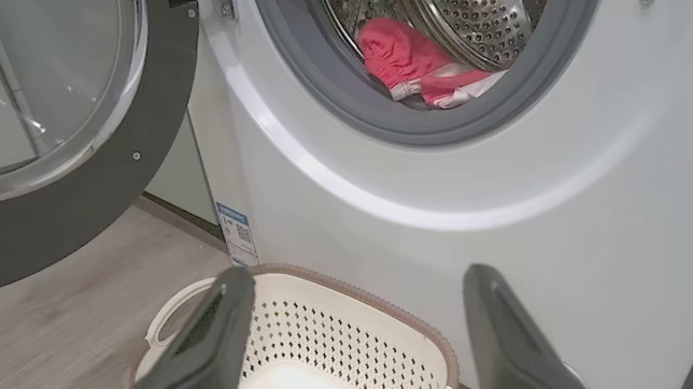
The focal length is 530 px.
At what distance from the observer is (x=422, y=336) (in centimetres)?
54.1

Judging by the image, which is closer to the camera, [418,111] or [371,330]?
[418,111]

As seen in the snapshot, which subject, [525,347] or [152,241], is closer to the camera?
[525,347]

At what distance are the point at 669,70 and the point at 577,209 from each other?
4.75 inches

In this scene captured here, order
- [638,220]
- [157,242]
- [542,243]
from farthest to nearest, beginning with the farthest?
[157,242] > [542,243] > [638,220]

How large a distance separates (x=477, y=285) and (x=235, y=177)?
2.127ft

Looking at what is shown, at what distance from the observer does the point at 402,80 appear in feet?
1.88

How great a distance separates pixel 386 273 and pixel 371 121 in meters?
0.18

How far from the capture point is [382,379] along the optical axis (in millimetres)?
617

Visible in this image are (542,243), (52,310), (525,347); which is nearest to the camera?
(525,347)

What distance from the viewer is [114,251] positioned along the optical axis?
986 millimetres

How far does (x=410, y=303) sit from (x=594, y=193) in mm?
272

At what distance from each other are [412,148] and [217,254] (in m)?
0.54

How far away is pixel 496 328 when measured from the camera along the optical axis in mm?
87

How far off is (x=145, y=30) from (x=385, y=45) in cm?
24.6

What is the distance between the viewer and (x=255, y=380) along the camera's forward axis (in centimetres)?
68.2

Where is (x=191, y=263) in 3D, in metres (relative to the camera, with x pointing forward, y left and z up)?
(0.933, 0.275, -0.125)

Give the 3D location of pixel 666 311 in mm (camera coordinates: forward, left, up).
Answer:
(410, -258, -94)

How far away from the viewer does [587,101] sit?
39.7cm

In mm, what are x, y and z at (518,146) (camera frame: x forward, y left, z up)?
(451, -147, 40)

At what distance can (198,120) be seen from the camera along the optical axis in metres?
0.72

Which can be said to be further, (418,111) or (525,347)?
(418,111)

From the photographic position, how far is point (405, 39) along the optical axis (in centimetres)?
58.3
